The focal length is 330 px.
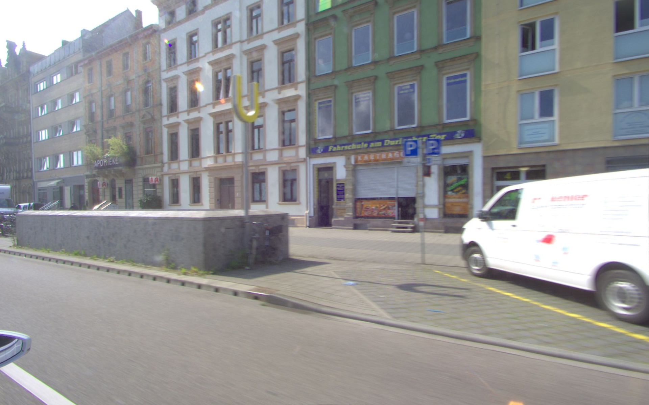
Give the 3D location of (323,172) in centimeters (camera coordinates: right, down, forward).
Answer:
(-9, -199, 1907)

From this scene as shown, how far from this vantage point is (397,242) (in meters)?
13.0

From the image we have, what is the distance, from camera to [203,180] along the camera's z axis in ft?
78.4

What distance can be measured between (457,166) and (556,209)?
38.2 feet

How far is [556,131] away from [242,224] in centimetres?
1240

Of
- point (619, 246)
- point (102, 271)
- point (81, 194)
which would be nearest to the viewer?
point (619, 246)

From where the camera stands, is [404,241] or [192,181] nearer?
[404,241]

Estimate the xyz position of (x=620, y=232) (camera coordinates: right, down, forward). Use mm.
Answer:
(3652, 279, 4106)

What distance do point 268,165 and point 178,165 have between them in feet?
30.4

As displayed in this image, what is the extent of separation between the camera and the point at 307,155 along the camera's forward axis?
63.1ft

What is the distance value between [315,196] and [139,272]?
13164mm

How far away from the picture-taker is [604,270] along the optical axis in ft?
13.9

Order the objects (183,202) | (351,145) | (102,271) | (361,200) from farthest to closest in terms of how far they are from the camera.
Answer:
(183,202), (361,200), (351,145), (102,271)

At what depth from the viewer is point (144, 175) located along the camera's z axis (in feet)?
92.5

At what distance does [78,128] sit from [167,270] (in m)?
35.8

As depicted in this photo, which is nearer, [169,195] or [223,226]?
[223,226]

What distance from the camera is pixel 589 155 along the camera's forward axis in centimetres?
1249

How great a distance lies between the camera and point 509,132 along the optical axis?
13.9 m

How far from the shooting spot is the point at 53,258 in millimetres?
10104

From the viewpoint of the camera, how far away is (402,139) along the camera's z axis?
16200 mm

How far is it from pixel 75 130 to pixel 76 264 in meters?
34.0

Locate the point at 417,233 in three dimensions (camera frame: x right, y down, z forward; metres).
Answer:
(4.41, 1.13, 15.73)
